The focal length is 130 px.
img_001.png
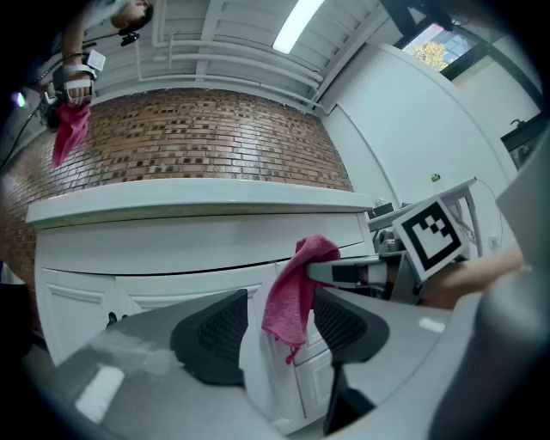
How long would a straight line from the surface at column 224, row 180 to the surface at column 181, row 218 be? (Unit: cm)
Best guess: 10.0 cm.

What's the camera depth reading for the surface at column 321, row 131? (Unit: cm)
It's about 140.3 cm away.

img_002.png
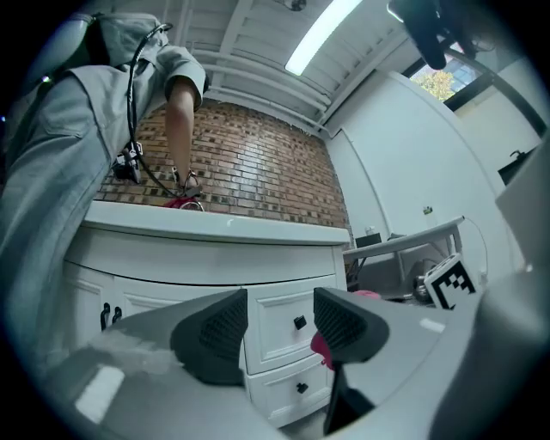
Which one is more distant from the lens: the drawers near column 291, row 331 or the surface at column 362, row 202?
The surface at column 362, row 202 is farther.

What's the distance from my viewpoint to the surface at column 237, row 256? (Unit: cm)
About 28.2 cm.

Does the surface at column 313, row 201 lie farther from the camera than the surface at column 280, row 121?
No

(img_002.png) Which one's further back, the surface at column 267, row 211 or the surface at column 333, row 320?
My answer is the surface at column 267, row 211.

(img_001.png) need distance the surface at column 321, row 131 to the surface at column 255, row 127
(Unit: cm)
Looks like 91.6 cm.

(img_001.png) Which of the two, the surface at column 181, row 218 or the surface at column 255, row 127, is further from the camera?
The farther one is the surface at column 255, row 127.

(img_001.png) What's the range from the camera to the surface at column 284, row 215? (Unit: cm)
About 27.2 cm.

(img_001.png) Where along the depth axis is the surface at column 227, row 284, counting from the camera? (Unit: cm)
It's 19.6 cm away.

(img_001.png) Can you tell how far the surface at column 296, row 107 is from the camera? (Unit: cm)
The surface at column 296, row 107 sits about 138.9 cm away.

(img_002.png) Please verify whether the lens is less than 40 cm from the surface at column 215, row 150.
No

